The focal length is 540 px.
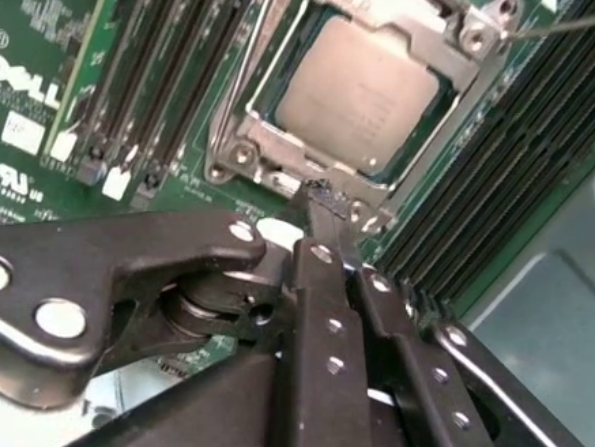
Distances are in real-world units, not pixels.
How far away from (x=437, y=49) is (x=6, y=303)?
14.9 cm

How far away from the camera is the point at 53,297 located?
70mm

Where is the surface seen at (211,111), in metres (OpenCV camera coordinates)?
(-0.029, -0.038, 0.185)

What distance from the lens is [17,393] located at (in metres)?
0.07

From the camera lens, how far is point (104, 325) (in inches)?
2.82

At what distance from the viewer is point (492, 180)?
0.651 feet

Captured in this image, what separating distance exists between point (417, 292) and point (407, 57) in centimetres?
9.1

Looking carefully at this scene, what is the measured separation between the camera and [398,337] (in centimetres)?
10.4

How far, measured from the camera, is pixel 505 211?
0.21m

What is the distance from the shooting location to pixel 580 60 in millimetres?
181

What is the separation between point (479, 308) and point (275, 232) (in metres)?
0.12

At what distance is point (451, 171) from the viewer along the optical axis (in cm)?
19.7

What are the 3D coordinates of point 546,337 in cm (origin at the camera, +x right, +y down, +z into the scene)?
(8.5, 3.9, 18.5)

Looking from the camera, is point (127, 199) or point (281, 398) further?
point (127, 199)

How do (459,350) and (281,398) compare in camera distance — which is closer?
(281,398)

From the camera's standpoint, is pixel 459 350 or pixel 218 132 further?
pixel 218 132

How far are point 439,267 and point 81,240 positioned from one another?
0.16 metres

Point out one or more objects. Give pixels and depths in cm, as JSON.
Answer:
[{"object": "cpu cover", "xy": [439, 22], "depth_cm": 17.0}]
